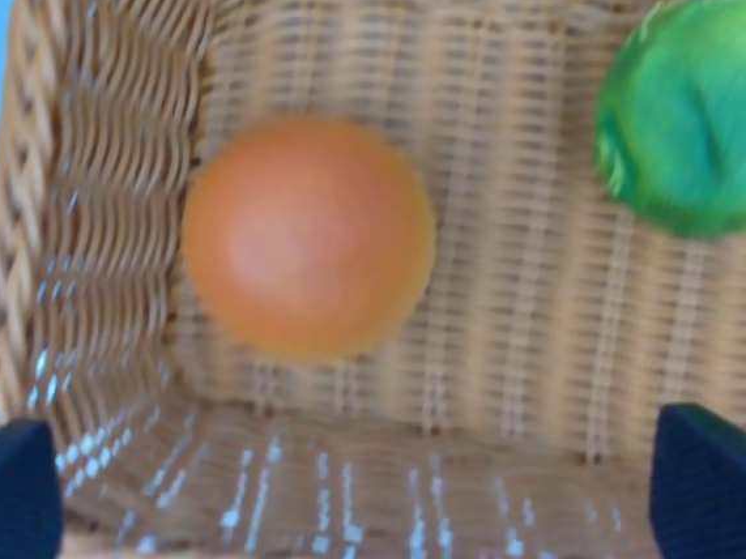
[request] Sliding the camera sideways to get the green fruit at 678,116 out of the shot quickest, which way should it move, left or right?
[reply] left
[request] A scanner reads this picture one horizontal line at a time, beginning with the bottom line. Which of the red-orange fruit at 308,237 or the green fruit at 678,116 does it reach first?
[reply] the red-orange fruit
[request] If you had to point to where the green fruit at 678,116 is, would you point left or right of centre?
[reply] right
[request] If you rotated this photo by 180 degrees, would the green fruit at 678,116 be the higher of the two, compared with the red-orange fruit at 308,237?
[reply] no
